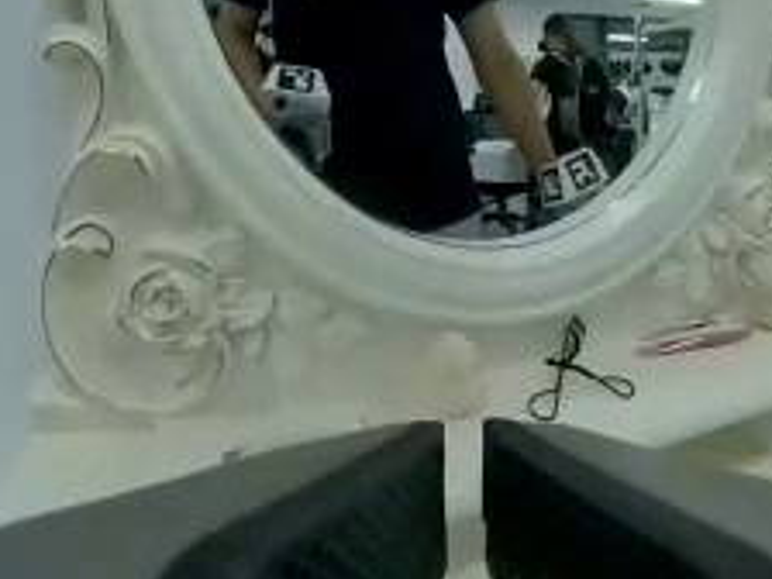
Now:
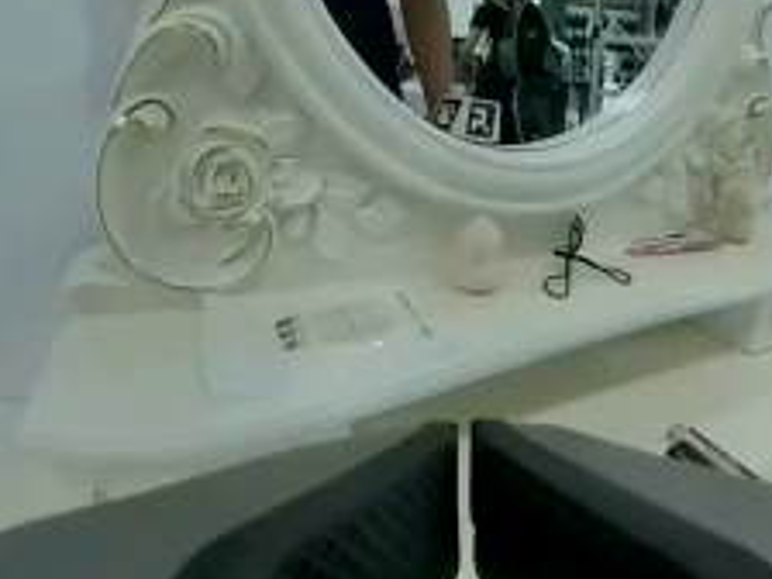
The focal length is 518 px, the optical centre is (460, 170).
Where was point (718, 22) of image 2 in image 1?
[729, 80]
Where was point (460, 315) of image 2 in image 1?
hidden
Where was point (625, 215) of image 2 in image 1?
[634, 309]
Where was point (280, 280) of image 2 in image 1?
[235, 402]
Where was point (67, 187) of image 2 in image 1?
[28, 304]
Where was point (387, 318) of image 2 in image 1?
hidden
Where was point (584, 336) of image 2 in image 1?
hidden
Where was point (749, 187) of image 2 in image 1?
out of view
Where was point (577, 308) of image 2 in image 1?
hidden
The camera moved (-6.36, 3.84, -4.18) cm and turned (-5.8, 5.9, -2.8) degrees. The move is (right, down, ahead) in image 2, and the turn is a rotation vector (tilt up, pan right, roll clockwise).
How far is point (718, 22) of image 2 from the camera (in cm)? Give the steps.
Match in image 1: (729, 80)
Lens distortion: too large to triangulate
Depth by eye: about 49.9 cm
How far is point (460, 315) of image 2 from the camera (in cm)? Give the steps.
Match in image 1: hidden, so can't triangulate
Depth by eye: about 36.2 cm
